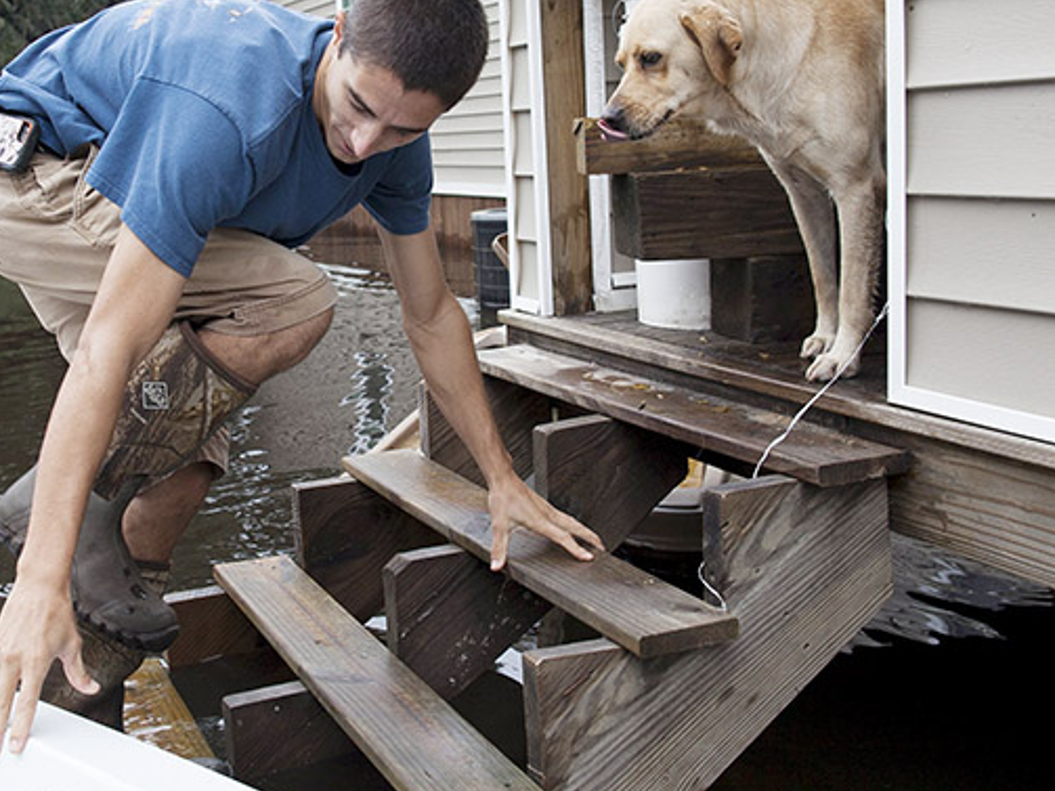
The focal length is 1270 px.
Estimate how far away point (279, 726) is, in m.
2.691
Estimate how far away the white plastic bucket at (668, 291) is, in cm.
353.7
